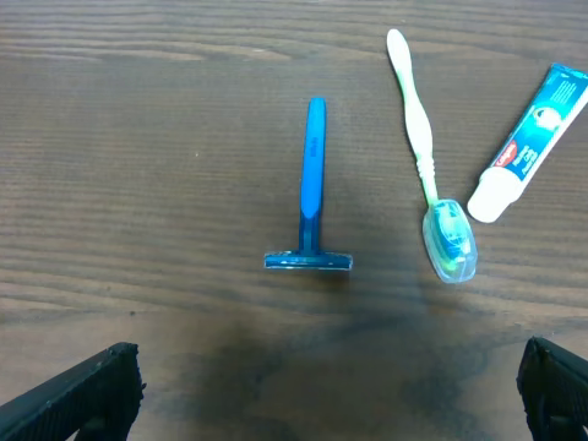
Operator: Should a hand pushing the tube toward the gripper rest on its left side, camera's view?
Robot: no
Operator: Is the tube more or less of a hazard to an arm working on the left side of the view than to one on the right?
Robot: less
